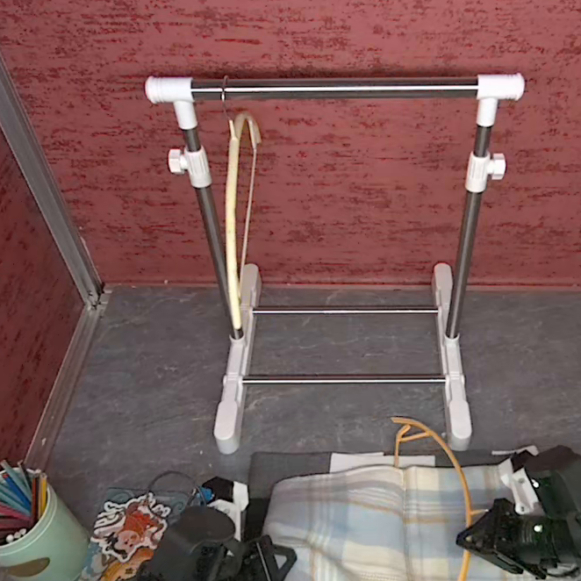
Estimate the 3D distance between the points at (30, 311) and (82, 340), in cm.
16.0
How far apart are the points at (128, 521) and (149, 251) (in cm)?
52.4
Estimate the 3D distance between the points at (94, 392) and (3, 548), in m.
0.38
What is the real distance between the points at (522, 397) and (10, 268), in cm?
85.4
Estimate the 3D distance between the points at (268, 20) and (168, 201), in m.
0.38
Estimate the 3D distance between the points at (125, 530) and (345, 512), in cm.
32.0
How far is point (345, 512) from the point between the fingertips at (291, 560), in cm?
11.3
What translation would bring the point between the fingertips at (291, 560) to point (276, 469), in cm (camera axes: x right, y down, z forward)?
-4.5, -7.6, 18.9
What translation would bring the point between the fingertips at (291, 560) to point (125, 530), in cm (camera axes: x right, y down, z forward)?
-25.2, -0.2, 12.1
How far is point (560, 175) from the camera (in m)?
1.07
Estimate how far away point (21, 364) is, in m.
1.03
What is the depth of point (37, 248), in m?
1.08
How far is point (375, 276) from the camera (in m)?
1.26
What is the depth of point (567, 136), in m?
1.02
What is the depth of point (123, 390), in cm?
108.2
